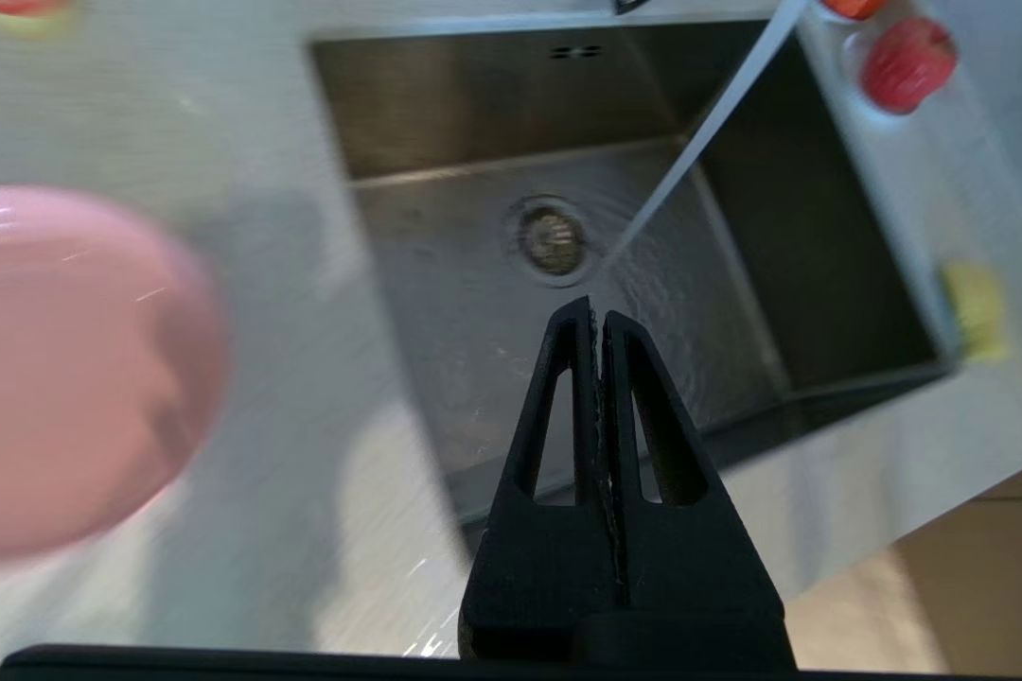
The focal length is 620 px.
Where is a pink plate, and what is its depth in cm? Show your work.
Pixel: (79, 332)
Edge pixels: (77, 193), (77, 539)
Apparent size = 539 - 193 = 346 px
Real size ≈ 18.9 cm
Distance = focal length · real size / apparent size = 620 · 18.9 / 346 = 33.9 cm
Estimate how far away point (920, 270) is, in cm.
58.7
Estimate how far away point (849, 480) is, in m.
0.490
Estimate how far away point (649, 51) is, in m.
0.598
